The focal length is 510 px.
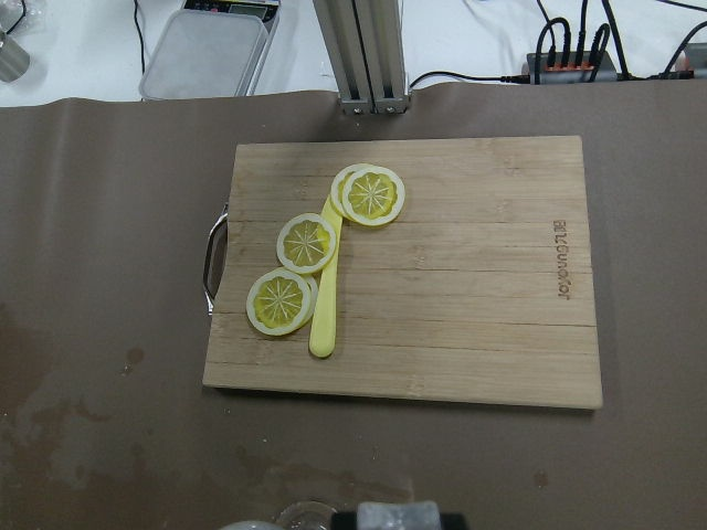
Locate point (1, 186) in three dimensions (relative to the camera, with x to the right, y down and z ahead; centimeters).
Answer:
(-39.5, -8.7, 56.9)

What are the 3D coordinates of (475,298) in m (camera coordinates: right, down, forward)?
(0.102, 0.030, 0.432)

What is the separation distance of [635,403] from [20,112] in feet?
2.309

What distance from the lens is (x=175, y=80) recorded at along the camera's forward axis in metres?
0.664

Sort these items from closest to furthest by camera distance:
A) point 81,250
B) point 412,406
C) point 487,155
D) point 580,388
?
point 580,388, point 412,406, point 487,155, point 81,250

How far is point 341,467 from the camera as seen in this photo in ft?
1.386

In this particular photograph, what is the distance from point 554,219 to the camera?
442 millimetres

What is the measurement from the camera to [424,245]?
45.2 cm

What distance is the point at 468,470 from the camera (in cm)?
40.6

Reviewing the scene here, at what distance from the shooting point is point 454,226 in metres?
0.454

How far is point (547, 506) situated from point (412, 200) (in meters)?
0.273

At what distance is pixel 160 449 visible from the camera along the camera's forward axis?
1.477ft

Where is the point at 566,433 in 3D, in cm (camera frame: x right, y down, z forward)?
(16.7, 13.4, 40.3)

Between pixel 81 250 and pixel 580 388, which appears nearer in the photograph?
pixel 580 388

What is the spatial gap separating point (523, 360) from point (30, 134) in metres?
0.580

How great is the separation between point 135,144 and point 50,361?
241 millimetres

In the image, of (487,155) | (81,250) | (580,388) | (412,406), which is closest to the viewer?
(580,388)

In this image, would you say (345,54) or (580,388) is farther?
(345,54)

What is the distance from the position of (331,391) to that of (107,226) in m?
0.296

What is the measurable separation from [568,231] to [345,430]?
254 millimetres

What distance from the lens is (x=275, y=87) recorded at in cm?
67.9

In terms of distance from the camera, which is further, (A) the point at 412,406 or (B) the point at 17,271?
(B) the point at 17,271

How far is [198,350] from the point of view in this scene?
0.473 meters
